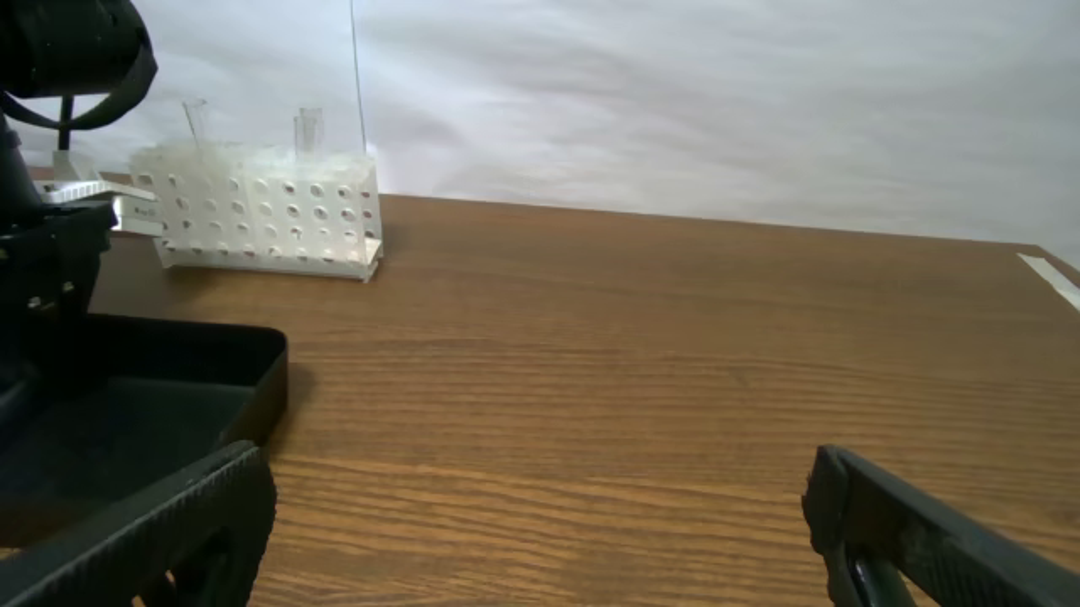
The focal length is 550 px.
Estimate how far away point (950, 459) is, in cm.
34.0
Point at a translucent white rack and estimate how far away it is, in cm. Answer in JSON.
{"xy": [267, 208], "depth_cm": 44.1}
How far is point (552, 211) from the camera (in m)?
0.62
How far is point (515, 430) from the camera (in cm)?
33.8
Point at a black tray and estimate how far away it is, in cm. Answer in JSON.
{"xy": [186, 380], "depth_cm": 34.9}
